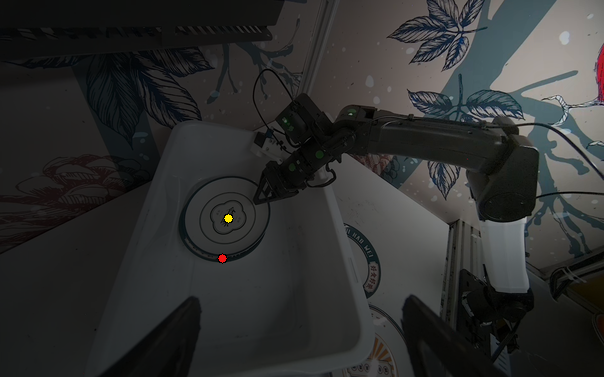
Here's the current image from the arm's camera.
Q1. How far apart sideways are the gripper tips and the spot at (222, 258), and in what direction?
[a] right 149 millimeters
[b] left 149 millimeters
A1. [b]

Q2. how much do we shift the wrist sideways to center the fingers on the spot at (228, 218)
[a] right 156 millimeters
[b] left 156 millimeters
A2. [b]

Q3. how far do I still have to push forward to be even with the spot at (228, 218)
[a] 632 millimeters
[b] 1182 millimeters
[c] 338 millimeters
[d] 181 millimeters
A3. [c]

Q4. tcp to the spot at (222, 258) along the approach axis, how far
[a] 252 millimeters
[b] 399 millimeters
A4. [a]

